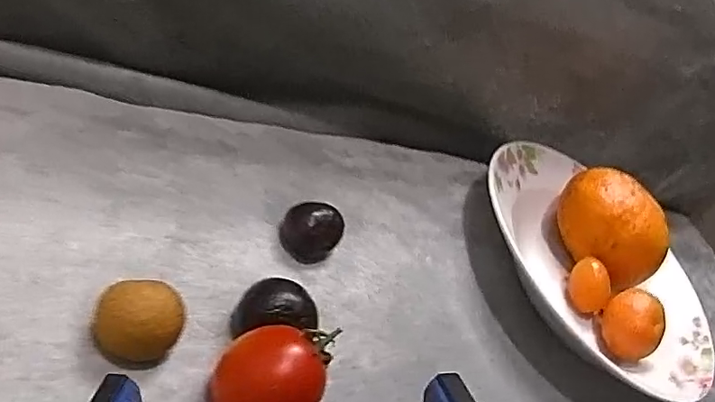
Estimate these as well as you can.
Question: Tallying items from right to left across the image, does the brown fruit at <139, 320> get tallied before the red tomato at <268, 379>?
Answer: no

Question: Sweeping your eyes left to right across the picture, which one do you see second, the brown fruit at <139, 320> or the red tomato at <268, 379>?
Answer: the red tomato

